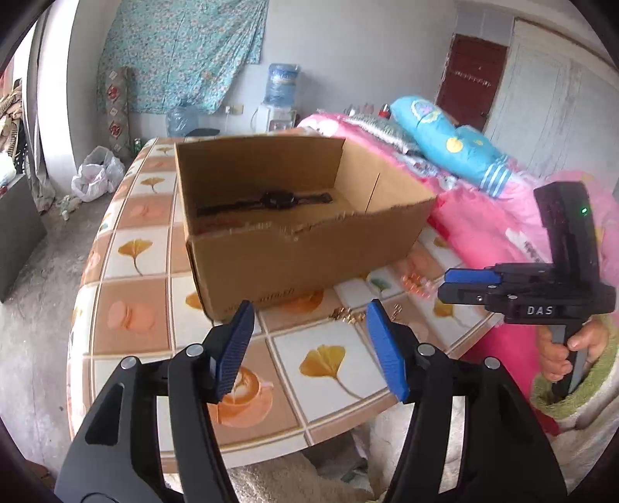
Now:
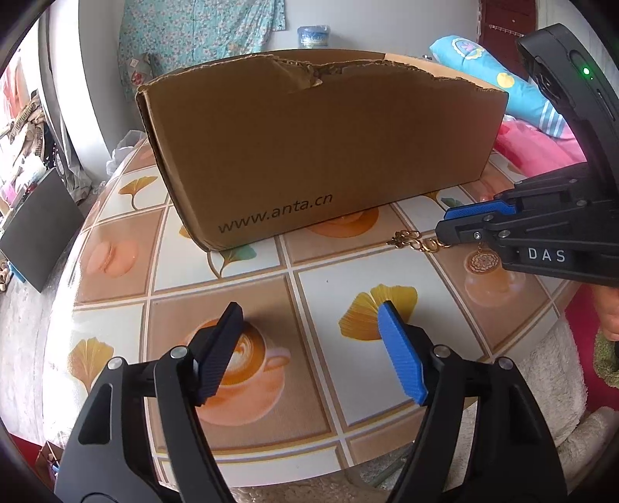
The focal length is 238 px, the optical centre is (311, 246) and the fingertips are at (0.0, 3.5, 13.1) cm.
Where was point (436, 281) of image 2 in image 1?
[358, 343]
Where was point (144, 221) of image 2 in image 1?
[152, 287]
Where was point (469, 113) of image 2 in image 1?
[399, 224]
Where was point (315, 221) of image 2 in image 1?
[282, 301]
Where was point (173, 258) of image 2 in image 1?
[186, 324]
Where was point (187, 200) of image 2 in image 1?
[209, 298]
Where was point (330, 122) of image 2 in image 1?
[299, 254]
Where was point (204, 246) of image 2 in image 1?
[210, 317]
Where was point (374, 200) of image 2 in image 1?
[322, 286]
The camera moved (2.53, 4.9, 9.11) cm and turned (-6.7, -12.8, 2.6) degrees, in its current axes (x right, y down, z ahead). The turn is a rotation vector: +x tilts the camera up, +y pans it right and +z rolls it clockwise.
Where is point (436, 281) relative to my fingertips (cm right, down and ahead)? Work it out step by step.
Same point in image 1: (358, 343)
Lens distortion: too large to triangulate
Estimated depth: about 13.9 cm
Right of the camera: about 8.2 cm
Down from the camera: about 2.3 cm
Offset = (right, down, depth) - fingertips = (8.2, 2.3, 13.9) - (0.0, 3.5, 13.1) = (8.2, -1.2, 0.8) cm
Between the fingers? no
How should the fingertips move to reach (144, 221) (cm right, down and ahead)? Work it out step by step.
Same point in image 1: (152, 287)
Lens distortion: large, but it has little effect on this depth
Corrected for the turn = (152, 287) rotated by (6.7, 12.8, -2.6) degrees = (223, 261)
Parallax in x = 223 - 144 = 79 px
Pixels from centre = 223 - 311 = -88 px
Depth = (focal length * move right - pixels from centre * move ahead) / parallax = (238 * 2.53 - (-88) * 9.11) / 79 = (602.14 - (-801.68)) / 79 = 1403.82 / 79 = 17.8 cm
Right of the camera: about -15.3 cm
Down from the camera: about -2.2 cm
Offset = (right, down, depth) - fingertips = (-15.3, -2.2, 17.8) - (0.0, 3.5, 13.1) = (-15.3, -5.7, 4.7) cm
Between the fingers? no
